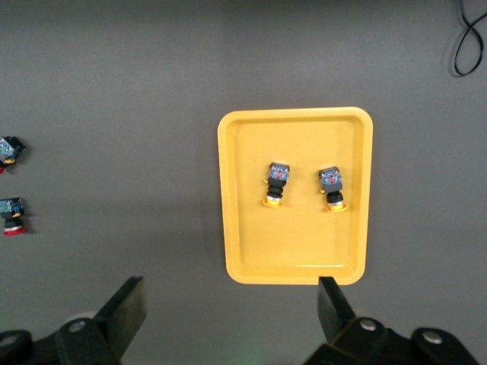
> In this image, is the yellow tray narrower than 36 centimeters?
Yes
